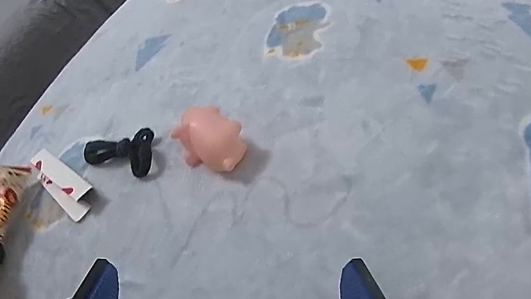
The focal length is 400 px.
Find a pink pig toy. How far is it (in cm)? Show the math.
Location: (211, 139)
Edges: (180, 121), (239, 161)
Apparent size = sqrt((239 - 180)^2 + (161 - 121)^2) = 71 px
Actual size: about 4.3 cm
Depth = focal length * actual size / apparent size = 400 * 4.3 / 71 = 24.2 cm
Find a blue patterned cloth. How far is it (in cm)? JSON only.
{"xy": [492, 118], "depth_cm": 19.9}
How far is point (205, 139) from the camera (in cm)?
22.7
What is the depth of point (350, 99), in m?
0.246
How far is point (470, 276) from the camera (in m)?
0.154
